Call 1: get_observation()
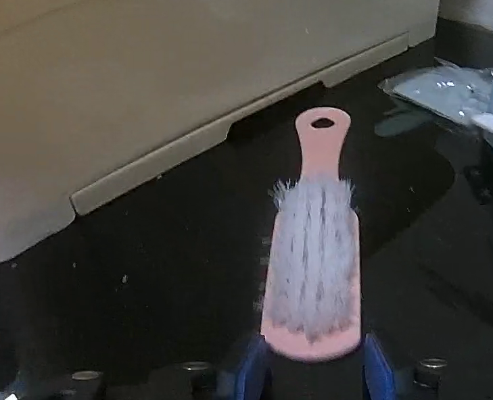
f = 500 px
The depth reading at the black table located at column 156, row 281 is 0.20 metres.
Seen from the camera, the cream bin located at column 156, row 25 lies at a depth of 0.21 metres.
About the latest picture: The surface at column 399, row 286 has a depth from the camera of 0.19 metres.
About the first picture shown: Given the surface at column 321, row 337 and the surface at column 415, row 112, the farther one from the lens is the surface at column 415, row 112.
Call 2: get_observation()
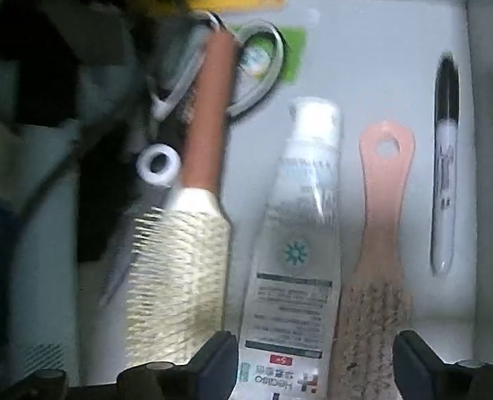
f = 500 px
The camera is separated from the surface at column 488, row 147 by 0.22 metres.
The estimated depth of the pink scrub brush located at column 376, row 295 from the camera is 0.23 metres.
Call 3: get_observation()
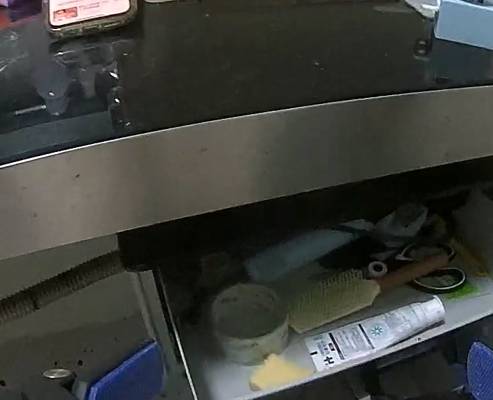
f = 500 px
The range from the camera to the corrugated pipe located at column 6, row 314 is 0.69 metres.
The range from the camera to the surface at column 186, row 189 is 0.31 metres.
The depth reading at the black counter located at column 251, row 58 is 0.35 metres.
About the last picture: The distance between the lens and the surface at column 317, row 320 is 0.52 metres.
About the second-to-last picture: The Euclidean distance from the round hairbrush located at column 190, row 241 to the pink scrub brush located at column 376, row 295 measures 0.09 metres.
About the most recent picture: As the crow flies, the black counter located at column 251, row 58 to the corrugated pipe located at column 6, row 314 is 0.58 metres.
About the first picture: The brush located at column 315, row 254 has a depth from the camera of 0.19 metres.
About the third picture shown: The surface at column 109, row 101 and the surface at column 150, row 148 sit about 0.05 metres from each other.
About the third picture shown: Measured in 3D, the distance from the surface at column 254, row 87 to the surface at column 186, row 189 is 0.08 metres.
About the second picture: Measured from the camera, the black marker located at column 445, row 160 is 0.23 metres away.
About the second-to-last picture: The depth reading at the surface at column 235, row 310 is 0.25 metres.
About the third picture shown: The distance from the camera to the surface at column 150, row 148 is 0.29 metres.
